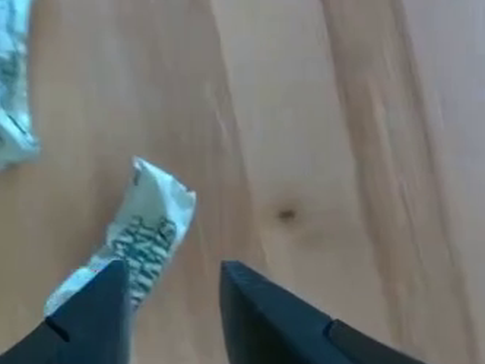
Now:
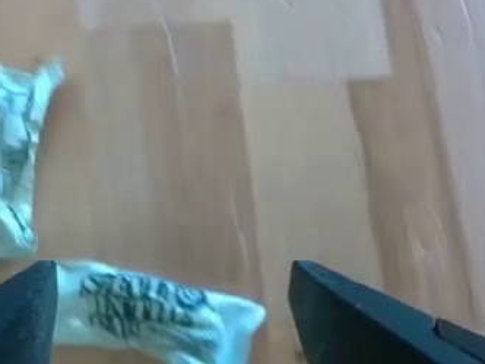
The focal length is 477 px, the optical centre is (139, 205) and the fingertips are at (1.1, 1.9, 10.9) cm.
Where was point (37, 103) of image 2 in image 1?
[18, 15]
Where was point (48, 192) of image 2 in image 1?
[42, 98]
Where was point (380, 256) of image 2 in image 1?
[346, 118]
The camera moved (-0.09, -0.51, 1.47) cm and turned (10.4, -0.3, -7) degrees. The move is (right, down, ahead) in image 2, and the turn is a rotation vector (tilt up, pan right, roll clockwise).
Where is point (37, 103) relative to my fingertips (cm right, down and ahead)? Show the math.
Same point in image 1: (18, 15)
Lens distortion: small
Without the rotation = (18, 15) rotated by (-10.4, 0.3, 7) degrees = (45, 97)
Shift in x = 45 - 37 = 8 px, too small to triangulate
Depth by eye ~ 11.8 cm
Right of the camera = (x - centre x) * depth / focal length = (37 - 139) * 11.8 / 477 = -2.5 cm
Down from the camera = (y - centre y) * depth / focal length = (103 - 205) * 11.8 / 477 = -2.5 cm
Offset = (right, down, depth) - fingertips = (-2.5, -2.5, 11.8) - (1.1, 1.9, 10.9) = (-3.6, -4.4, 0.9) cm
Between the fingers? no
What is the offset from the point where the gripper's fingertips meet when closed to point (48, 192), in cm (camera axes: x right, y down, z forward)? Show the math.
Same point in image 1: (42, 98)
Lens distortion: small
Without the rotation = (42, 98) rotated by (-10.4, 0.3, 7) degrees = (55, 176)
Shift in y = 176 - 192 = -16 px
Pixels from centre = 176 - 205 = -29 px
Depth = (focal length * move down - pixels from centre * move ahead) / shift = (477 * (-0.51) - (-29) * 1.47) / (-16) = (-243.27 - (-42.63)) / (-16) = -200.64 / (-16) = 12.5 cm
Right of the camera = (x - centre x) * depth / focal length = (48 - 139) * 12.5 / 477 = -2.4 cm
Down from the camera = (y - centre y) * depth / focal length = (192 - 205) * 12.5 / 477 = -0.3 cm
Offset = (right, down, depth) - fingertips = (-2.4, -0.3, 12.5) - (1.1, 1.9, 10.9) = (-3.5, -2.2, 1.6) cm
Between the fingers? no
